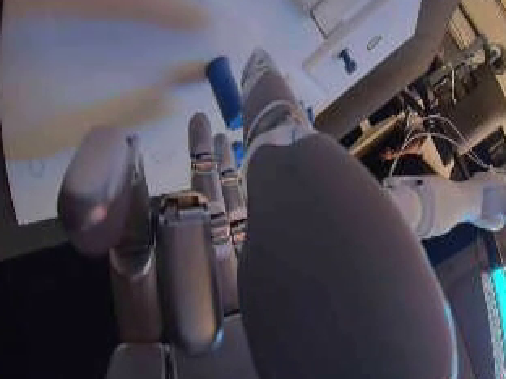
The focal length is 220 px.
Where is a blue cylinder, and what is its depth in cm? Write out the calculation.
Position in the image: (222, 81)
Endpoints: (214, 58), (239, 127)
Size in the image = sqrt((239 - 214)^2 + (127 - 58)^2) = 73 px
Physical size ≈ 4.4 cm
Depth = focal length * physical size / size in the image = 220 * 4.4 / 73 = 13.3 cm
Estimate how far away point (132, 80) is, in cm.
11.2
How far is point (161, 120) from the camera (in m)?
0.161
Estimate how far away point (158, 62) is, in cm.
11.5
